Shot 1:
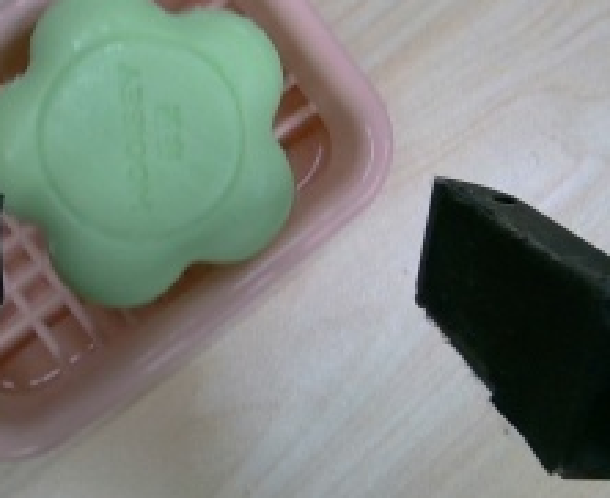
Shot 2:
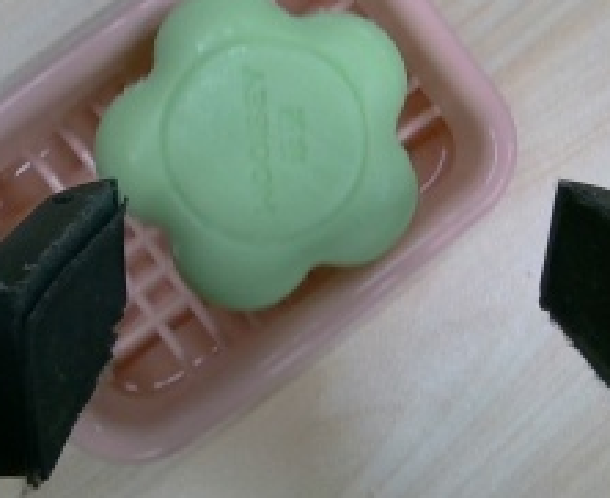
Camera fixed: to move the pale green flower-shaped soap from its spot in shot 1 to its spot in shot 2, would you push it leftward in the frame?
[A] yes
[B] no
B

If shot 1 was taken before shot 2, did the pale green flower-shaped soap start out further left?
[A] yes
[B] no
A

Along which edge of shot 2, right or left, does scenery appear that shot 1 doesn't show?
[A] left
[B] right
A

